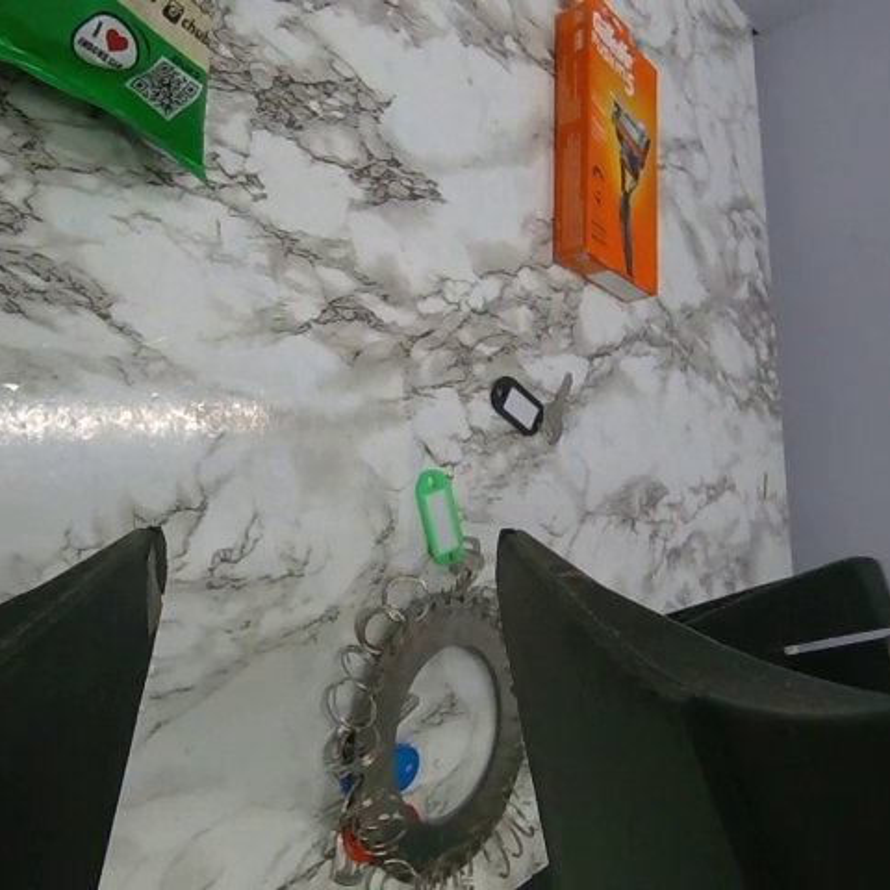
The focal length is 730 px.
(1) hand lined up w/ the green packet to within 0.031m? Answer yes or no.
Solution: no
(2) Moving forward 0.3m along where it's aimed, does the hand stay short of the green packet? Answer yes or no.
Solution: no
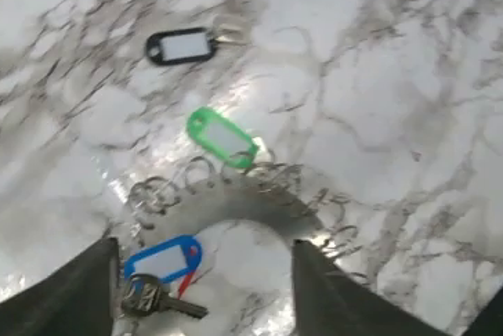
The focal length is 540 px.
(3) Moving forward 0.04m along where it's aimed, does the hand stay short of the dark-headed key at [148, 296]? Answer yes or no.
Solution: yes
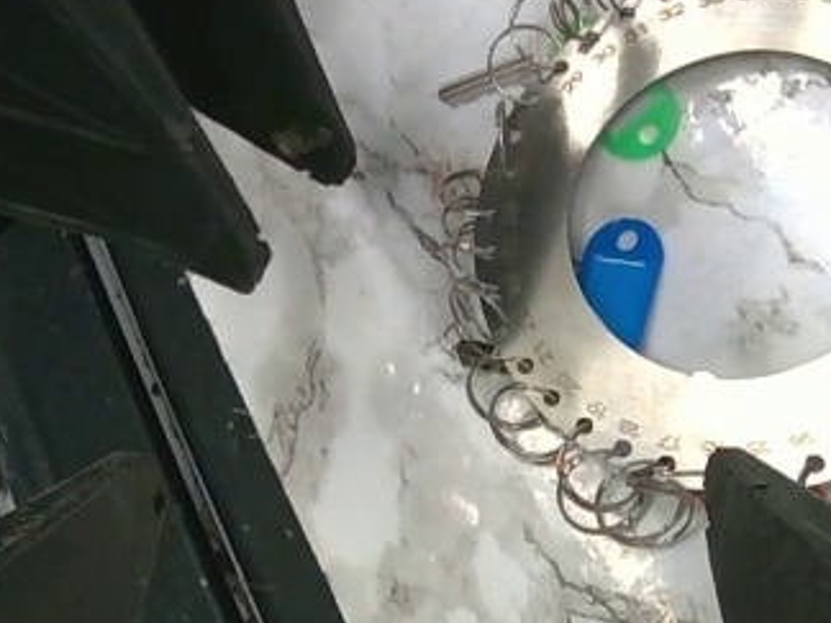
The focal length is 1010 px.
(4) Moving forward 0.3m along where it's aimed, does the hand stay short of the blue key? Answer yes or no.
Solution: no
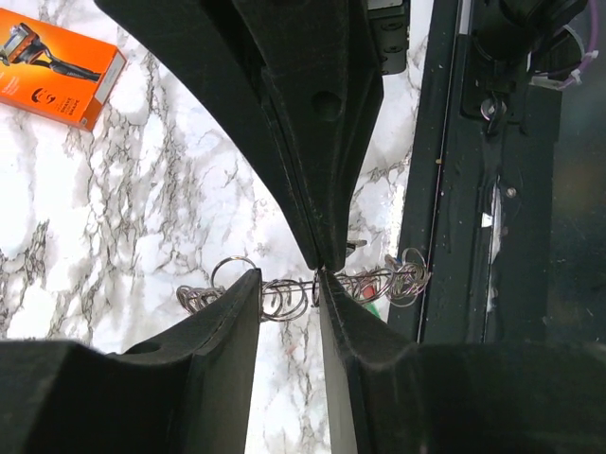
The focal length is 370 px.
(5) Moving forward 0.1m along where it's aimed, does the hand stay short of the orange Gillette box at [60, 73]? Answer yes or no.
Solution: yes
